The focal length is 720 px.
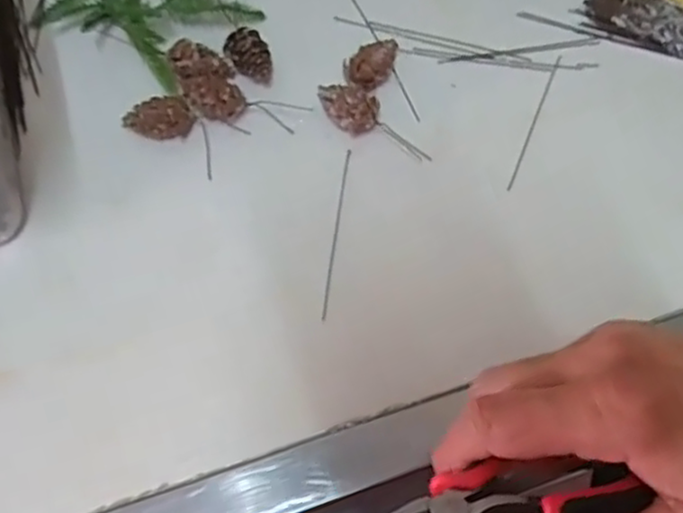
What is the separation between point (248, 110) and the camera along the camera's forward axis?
15.91 inches

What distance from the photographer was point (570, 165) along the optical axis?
15.53 inches

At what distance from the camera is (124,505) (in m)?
0.320

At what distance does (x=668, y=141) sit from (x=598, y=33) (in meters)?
0.080

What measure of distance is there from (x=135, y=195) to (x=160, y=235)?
1.16 inches

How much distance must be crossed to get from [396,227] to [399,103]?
0.261 ft

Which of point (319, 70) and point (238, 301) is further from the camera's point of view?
point (319, 70)

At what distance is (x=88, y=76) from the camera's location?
41.7 centimetres

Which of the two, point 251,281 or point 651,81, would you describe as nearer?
point 251,281

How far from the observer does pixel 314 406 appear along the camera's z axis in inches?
13.35

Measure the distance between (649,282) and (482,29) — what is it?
0.181 m

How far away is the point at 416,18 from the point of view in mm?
438

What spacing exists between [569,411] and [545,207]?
180mm

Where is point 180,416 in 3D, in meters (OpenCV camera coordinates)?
(-0.075, 0.075, 0.336)

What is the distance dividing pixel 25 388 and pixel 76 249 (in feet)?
0.240

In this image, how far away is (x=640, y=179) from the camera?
395 millimetres

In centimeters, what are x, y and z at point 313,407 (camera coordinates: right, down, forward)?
(-1.3, 7.1, 33.9)

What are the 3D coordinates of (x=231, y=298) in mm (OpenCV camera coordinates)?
(-55, 21, 359)

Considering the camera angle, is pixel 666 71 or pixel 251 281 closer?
pixel 251 281

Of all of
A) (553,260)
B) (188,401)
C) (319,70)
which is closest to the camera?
(188,401)

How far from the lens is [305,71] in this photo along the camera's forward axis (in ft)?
1.374

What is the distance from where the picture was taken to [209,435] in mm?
333

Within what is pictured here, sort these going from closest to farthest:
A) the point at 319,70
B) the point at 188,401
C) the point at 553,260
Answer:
1. the point at 188,401
2. the point at 553,260
3. the point at 319,70
